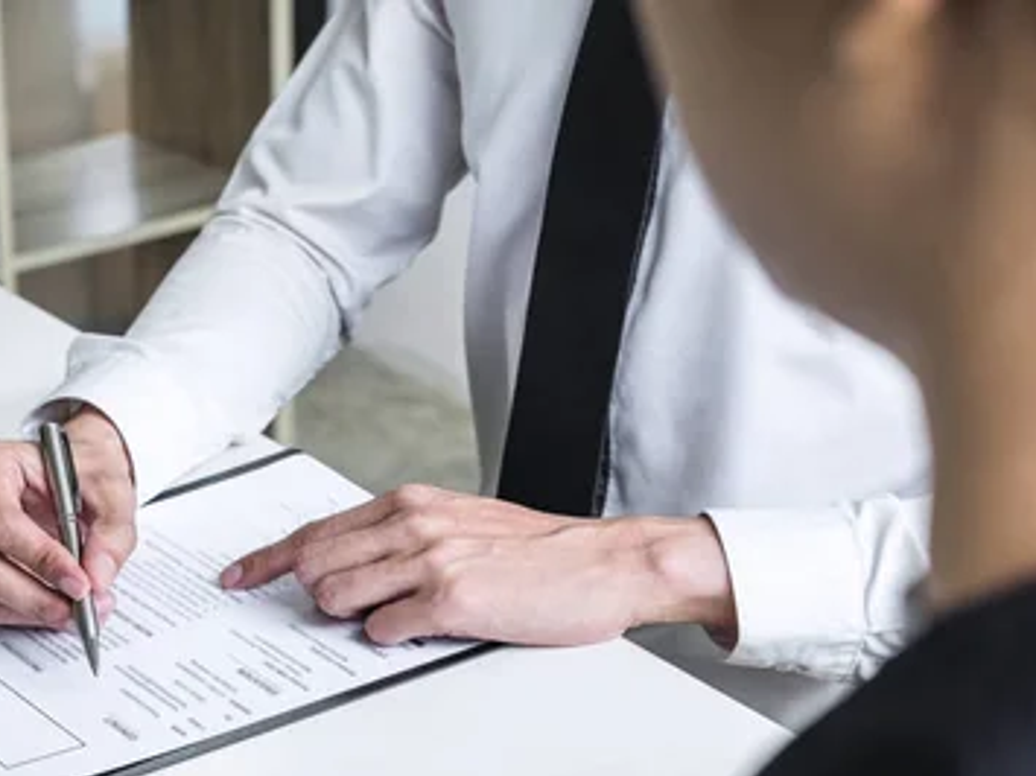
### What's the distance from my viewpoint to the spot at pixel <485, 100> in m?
2.01

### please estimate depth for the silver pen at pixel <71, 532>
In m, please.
1.72

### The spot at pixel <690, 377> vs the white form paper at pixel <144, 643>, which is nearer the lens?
white form paper at pixel <144, 643>

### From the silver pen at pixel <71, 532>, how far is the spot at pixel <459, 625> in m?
0.20

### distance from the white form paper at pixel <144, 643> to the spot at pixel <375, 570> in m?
0.12

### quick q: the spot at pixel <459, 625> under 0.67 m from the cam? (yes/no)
No.

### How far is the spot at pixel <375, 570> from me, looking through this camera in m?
1.68

